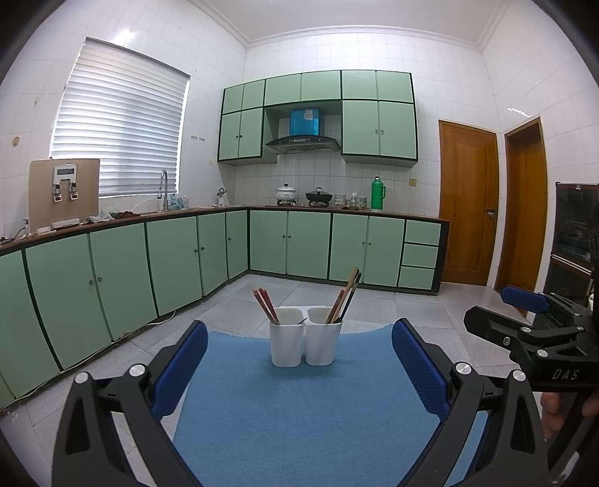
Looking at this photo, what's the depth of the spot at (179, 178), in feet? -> The spot at (179, 178) sits 6.6 ft from the camera.
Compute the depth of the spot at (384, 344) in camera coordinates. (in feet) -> Judging by eye, the spot at (384, 344) is 1.8 ft from the camera.
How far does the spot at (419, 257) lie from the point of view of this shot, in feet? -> In camera coordinates, the spot at (419, 257) has a depth of 6.6 ft.
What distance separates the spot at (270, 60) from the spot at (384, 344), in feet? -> The Euclidean distance from the spot at (270, 60) to the spot at (384, 344) measures 12.1 ft.
